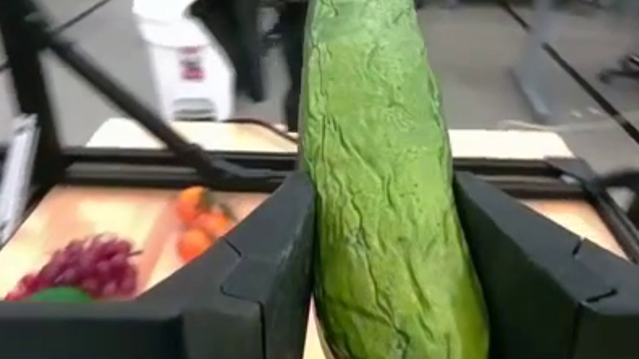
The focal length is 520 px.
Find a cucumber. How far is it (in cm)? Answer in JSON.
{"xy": [400, 304], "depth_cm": 8.1}
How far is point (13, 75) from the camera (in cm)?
61.9
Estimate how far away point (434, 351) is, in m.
0.077
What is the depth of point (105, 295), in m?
0.522
